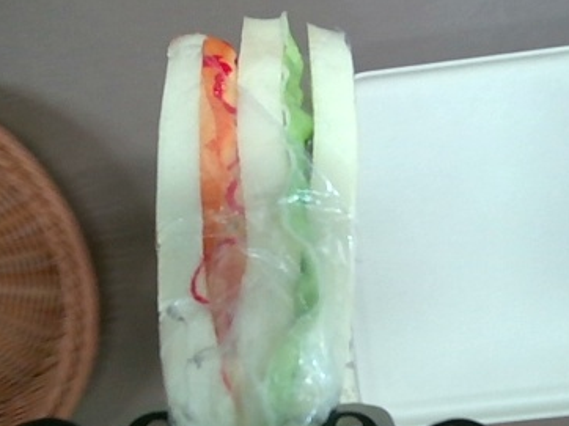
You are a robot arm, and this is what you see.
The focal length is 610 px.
- What depth does the camera see the sandwich at <258, 268> at?
- 129 mm
